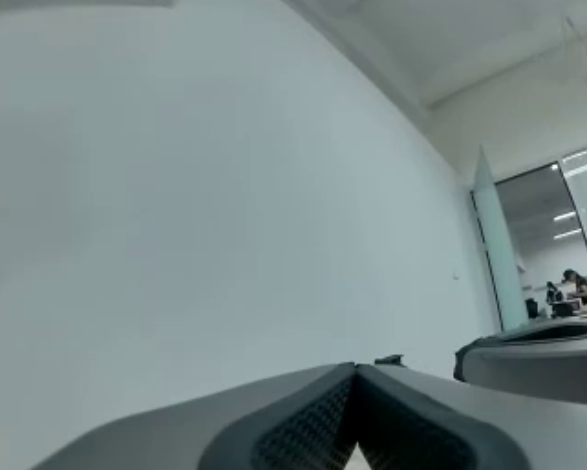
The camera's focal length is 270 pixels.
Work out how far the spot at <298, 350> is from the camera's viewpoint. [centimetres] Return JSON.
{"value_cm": 67.2}
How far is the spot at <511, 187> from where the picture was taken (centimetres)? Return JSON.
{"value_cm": 221.2}
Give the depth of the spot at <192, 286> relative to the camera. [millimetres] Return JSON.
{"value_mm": 557}
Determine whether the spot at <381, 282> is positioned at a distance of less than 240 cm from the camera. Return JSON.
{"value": true}
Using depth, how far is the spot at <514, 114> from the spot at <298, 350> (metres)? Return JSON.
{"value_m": 3.003}
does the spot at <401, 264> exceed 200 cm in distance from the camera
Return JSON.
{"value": false}
